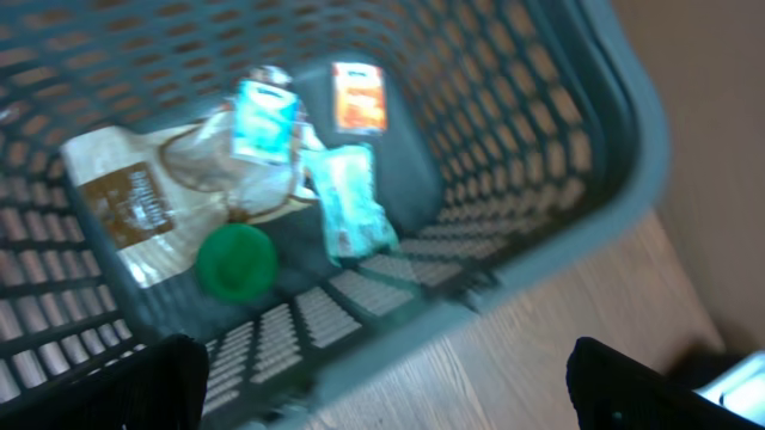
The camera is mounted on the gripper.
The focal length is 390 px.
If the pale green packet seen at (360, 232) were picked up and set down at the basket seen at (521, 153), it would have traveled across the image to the right.
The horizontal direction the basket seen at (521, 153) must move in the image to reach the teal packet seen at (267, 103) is left.
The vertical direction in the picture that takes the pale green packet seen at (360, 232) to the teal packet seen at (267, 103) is up.
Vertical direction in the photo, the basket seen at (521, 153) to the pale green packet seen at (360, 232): down.
